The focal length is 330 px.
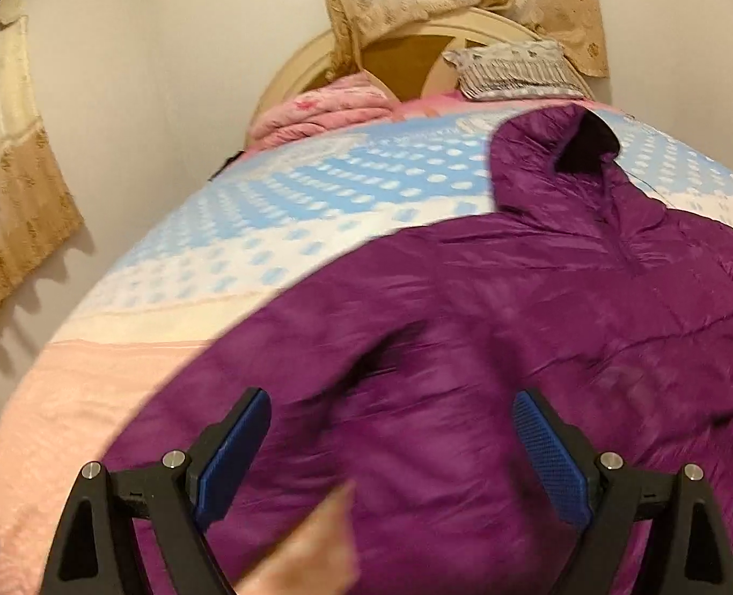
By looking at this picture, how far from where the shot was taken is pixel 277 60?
56.25 inches

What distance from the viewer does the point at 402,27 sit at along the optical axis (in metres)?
1.22

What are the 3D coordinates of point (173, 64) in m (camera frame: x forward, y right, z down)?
(1.445, -1.255, -1.463)

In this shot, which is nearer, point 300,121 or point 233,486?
point 233,486

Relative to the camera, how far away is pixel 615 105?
1.23 metres

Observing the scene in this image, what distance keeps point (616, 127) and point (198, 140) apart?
2177 millimetres

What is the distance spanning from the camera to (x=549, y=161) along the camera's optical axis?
36.1 cm

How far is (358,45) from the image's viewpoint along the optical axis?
129.5 centimetres

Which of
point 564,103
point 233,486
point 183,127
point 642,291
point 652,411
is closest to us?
point 233,486

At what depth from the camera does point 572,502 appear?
56mm

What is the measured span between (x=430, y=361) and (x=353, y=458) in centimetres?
6.9

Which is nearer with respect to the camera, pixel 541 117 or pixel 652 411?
pixel 652 411

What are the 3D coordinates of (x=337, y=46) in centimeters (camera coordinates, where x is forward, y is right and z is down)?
(130.7, -17.2, -124.8)

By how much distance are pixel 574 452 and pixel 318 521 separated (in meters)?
0.14

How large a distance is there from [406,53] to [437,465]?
174.7cm

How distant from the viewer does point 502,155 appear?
0.36 m

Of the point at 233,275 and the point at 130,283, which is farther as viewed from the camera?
the point at 130,283

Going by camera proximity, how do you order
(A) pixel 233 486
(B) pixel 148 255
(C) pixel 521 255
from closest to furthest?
(A) pixel 233 486
(C) pixel 521 255
(B) pixel 148 255

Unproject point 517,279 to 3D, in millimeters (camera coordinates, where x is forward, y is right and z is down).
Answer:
(232, 113, -14)

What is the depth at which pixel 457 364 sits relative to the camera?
0.18 metres

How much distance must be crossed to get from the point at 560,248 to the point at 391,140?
25.50 inches

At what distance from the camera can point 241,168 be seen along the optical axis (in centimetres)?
106.2

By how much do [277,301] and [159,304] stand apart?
268mm
